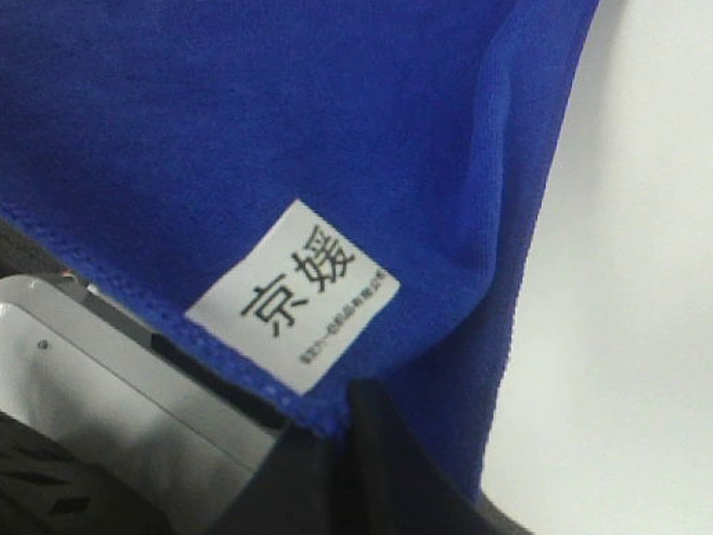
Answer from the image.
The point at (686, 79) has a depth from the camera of 33.8 centimeters.
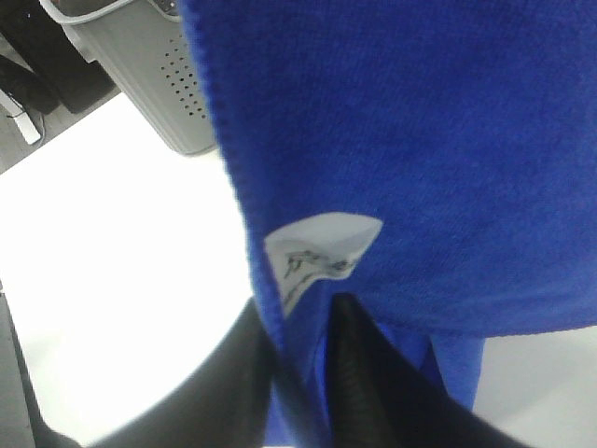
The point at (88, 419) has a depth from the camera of 38.5 centimeters.
